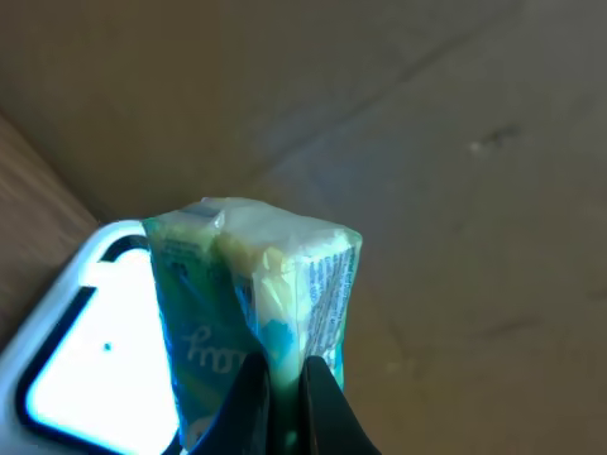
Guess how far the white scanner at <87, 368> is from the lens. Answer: 15.5 centimetres
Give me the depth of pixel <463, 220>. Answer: 20.7 centimetres
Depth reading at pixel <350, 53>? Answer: 19.1 centimetres
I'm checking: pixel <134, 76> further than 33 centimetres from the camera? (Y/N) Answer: N
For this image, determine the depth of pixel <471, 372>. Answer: 24.6 centimetres
